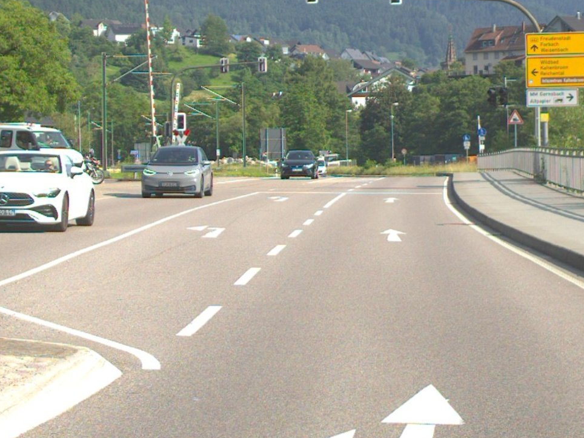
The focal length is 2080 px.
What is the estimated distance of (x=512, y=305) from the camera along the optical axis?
19.8 metres

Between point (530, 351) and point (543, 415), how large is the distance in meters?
3.66

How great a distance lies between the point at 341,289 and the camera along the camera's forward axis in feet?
70.4

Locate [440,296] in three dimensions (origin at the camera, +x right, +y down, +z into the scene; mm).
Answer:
(1471, 765, 20560)

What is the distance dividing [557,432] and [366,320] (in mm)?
6585

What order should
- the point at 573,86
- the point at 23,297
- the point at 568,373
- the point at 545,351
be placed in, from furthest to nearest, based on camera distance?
the point at 573,86 → the point at 23,297 → the point at 545,351 → the point at 568,373

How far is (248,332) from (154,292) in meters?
4.29

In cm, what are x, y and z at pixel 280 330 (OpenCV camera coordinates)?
(-10, 90, 1685)

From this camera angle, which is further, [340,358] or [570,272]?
[570,272]

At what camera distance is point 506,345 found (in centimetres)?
1586

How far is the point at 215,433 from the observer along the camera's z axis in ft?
35.8

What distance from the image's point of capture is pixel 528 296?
20821 millimetres

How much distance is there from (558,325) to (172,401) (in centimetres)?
613

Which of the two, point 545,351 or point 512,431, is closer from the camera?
point 512,431

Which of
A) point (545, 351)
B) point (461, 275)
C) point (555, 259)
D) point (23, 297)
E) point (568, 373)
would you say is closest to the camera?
point (568, 373)

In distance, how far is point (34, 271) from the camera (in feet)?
77.0

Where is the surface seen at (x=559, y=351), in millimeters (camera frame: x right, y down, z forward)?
(1978, 973, 15345)

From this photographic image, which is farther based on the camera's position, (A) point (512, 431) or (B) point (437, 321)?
(B) point (437, 321)

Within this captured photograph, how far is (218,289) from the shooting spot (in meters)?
21.1

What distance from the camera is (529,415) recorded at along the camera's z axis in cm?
1185

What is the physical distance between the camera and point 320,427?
11.2 meters

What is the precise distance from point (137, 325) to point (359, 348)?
7.84ft

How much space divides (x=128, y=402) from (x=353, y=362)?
2.84m
